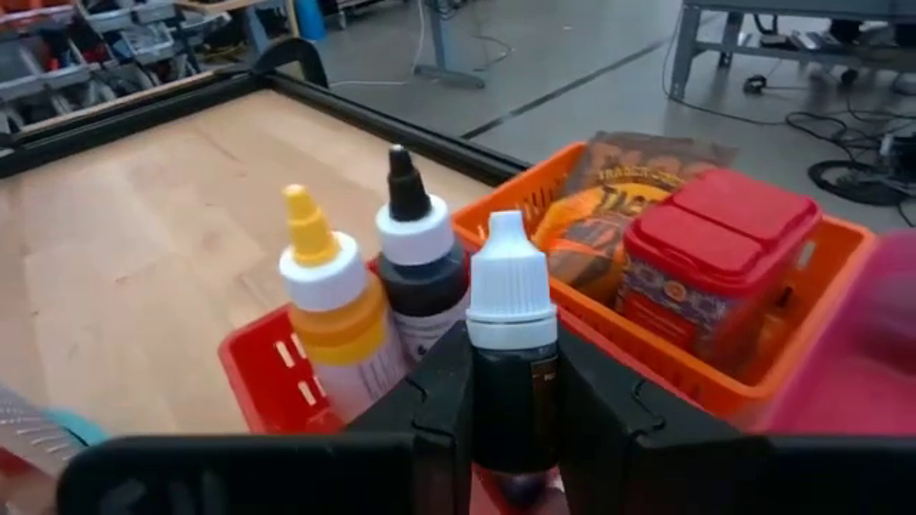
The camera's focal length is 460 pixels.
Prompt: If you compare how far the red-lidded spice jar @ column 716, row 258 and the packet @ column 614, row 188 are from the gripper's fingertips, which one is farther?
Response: the packet

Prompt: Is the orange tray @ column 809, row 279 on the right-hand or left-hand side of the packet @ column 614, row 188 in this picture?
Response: right

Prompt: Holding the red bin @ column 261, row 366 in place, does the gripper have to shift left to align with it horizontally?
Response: yes

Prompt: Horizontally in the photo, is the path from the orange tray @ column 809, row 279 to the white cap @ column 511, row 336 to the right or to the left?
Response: left

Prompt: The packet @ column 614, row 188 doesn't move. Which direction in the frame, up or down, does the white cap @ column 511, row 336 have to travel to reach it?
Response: up

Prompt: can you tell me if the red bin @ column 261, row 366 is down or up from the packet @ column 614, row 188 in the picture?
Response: down

